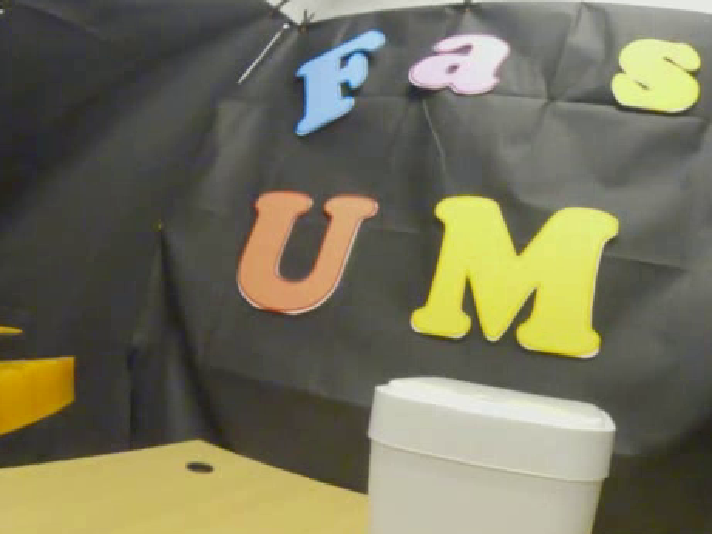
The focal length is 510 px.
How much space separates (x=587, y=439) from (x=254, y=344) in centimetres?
83.9

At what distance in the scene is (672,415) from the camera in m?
0.640

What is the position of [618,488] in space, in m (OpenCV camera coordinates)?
(0.419, 0.425, 0.662)

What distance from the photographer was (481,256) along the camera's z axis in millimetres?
903

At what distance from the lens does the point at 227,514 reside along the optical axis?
2.232 feet

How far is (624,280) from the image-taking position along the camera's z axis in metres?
0.766

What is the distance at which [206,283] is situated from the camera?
1.160 m

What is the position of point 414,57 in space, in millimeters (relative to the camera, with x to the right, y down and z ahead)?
(85, -601, 1163)

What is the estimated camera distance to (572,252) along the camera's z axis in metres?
0.822

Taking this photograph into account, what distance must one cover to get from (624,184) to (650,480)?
2.071ft

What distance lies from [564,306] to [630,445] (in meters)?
0.301

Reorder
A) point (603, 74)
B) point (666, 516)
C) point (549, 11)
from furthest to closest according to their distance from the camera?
point (549, 11) > point (603, 74) > point (666, 516)

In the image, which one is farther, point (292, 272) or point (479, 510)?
point (292, 272)

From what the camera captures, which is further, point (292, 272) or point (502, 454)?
point (292, 272)

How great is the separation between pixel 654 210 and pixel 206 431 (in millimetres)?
1108

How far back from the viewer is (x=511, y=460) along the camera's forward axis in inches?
13.08

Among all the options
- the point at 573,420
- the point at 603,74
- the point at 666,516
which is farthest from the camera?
the point at 603,74

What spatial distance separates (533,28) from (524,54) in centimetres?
11.8

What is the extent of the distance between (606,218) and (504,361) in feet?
1.161

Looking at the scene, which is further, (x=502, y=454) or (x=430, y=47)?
(x=430, y=47)

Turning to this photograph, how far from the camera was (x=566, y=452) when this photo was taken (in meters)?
0.318

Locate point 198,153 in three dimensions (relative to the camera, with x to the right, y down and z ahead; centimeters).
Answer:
(-46.6, -35.5, 128.0)

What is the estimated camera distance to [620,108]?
0.890 m
